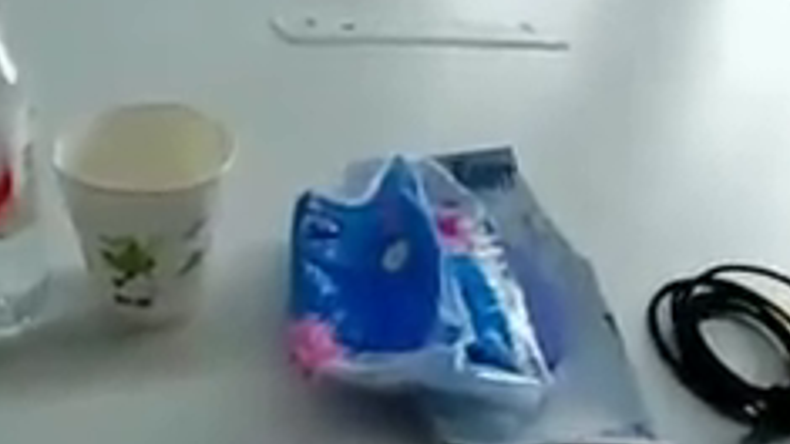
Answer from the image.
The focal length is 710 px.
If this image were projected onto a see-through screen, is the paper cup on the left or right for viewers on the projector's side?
left
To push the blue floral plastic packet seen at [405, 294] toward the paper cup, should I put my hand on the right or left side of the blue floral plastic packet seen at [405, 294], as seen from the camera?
right
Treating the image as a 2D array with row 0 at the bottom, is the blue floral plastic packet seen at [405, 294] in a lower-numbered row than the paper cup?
yes
